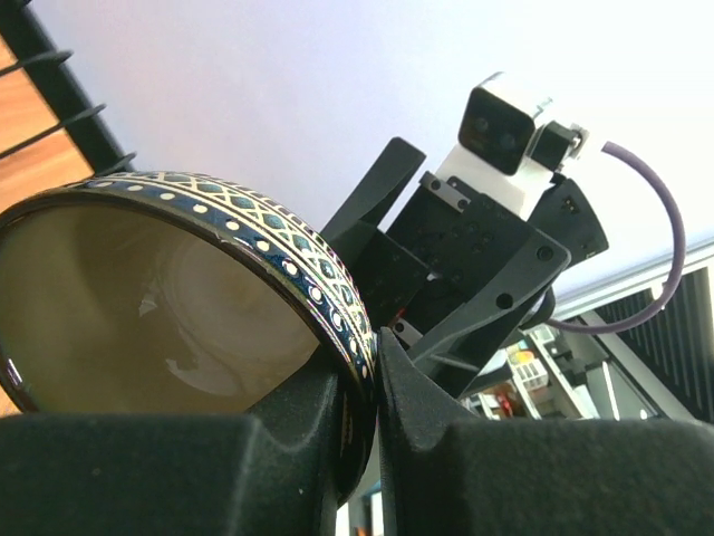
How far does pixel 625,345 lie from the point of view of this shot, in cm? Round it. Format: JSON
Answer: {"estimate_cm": 429}
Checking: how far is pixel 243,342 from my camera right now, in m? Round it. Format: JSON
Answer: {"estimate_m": 0.17}
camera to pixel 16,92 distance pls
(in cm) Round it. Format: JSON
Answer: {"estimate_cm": 55}
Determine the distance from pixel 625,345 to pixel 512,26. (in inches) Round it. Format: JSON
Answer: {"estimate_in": 172}
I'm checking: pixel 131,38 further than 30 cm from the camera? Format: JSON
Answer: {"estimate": true}
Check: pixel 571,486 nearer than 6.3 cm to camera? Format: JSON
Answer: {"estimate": true}
